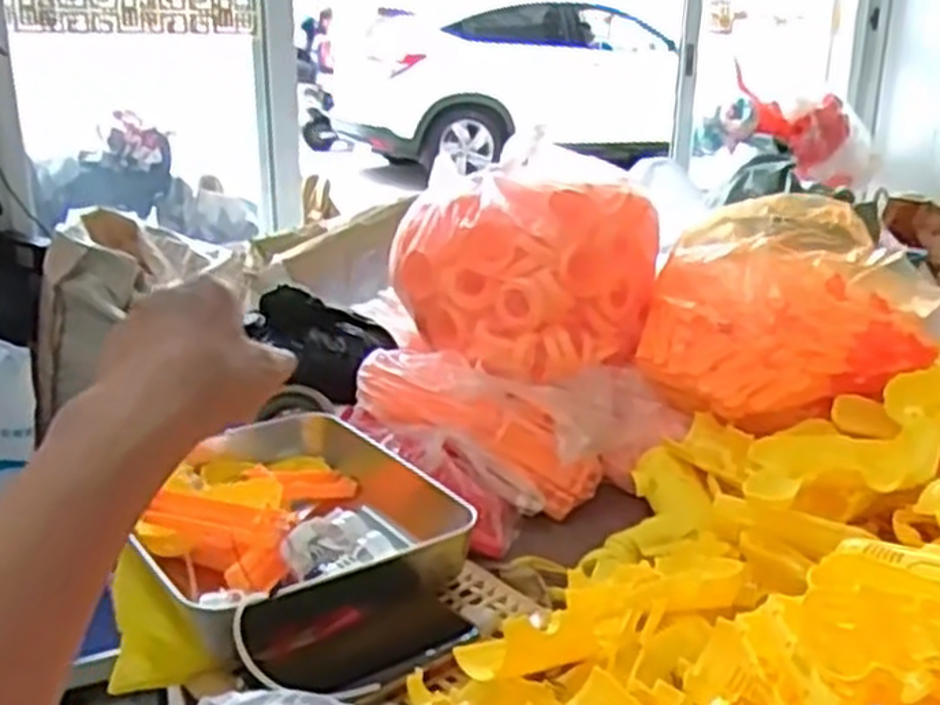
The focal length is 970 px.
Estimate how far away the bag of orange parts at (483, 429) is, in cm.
98.3
